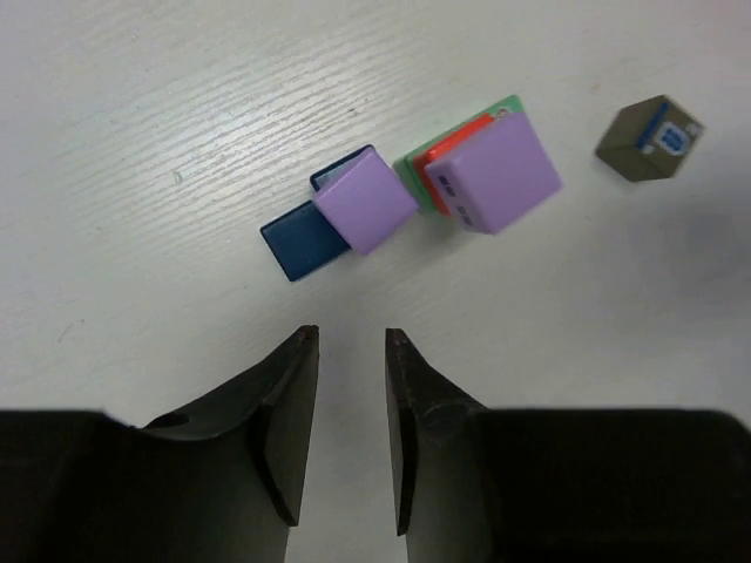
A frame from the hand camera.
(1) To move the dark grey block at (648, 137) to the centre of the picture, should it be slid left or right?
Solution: Left.
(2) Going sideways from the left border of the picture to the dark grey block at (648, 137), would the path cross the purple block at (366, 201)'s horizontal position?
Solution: Yes.
